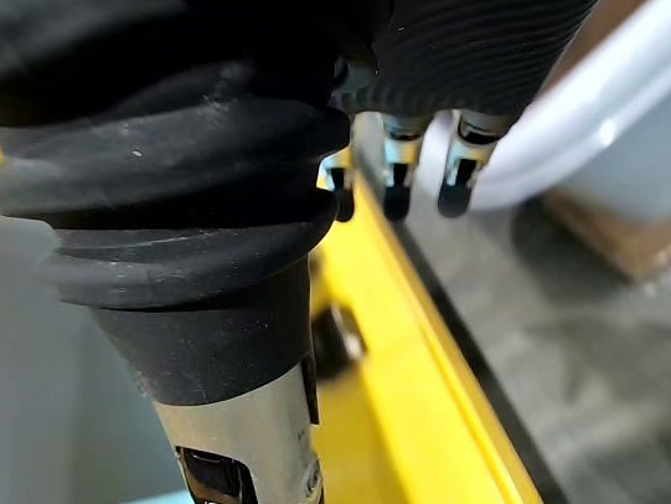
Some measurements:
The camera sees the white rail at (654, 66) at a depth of 0.207 metres.
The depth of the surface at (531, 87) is 0.097 metres.
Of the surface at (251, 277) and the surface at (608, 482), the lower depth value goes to the surface at (251, 277).
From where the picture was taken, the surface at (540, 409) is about 0.554 metres away.
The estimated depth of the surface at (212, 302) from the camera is 0.066 metres.
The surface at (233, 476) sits 0.084 metres from the camera.
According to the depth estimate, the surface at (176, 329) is 0.068 metres from the camera.
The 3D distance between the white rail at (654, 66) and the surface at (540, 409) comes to 0.506 metres.
